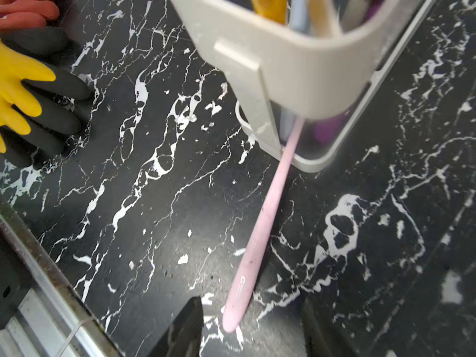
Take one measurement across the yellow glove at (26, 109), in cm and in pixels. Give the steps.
Physical size: about 13.7 cm
Endpoints: (22, 30), (30, 163)
Apparent size = sqrt((30 - 22)^2 + (163 - 30)^2) = 133 px
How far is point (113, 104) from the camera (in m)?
0.207
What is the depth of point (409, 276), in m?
0.131
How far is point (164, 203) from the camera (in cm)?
17.7
